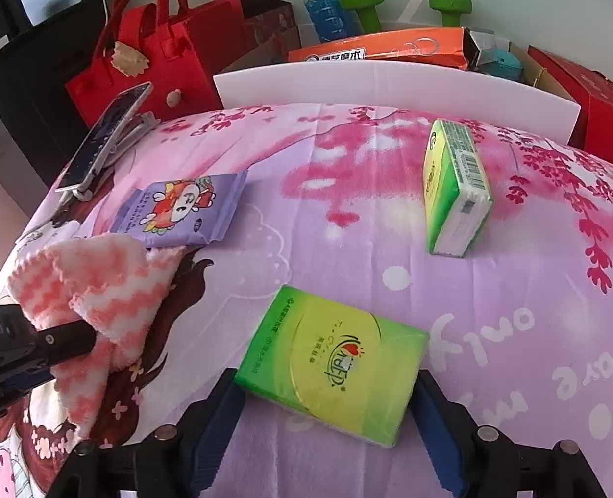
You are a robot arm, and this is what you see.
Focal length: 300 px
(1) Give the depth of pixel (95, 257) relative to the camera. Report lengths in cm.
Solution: 12.5 centimetres
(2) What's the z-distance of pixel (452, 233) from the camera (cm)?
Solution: 13.3 centimetres
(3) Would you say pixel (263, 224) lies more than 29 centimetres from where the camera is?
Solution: no
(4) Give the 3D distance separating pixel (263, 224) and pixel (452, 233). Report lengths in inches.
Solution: 4.1 inches
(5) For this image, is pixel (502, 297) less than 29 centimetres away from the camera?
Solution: yes
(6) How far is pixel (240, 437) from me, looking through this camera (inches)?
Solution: 4.1 inches
